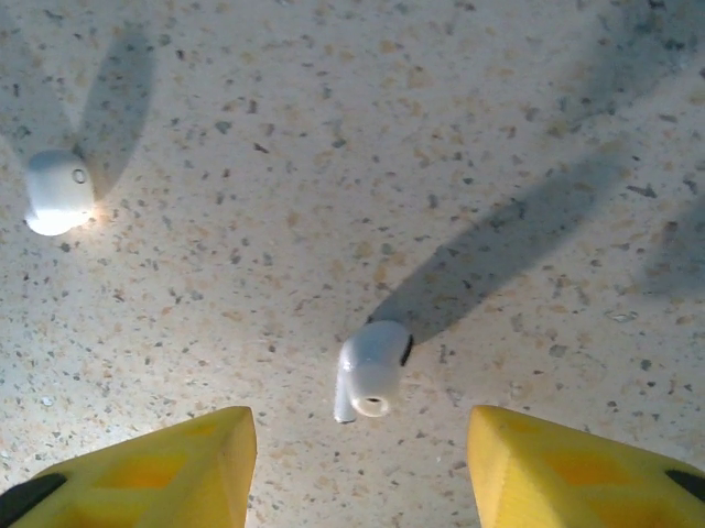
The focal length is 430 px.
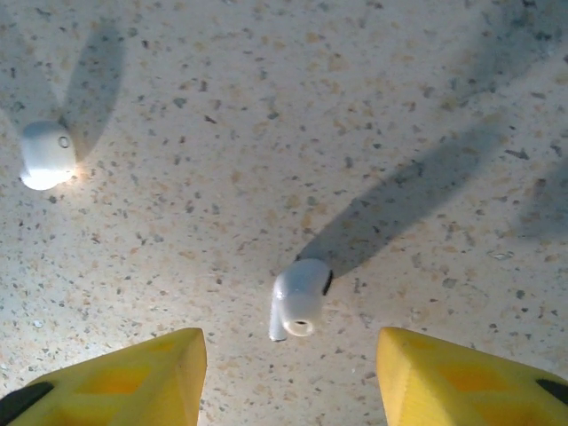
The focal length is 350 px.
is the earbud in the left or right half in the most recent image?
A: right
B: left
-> B
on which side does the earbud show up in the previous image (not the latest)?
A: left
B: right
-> A
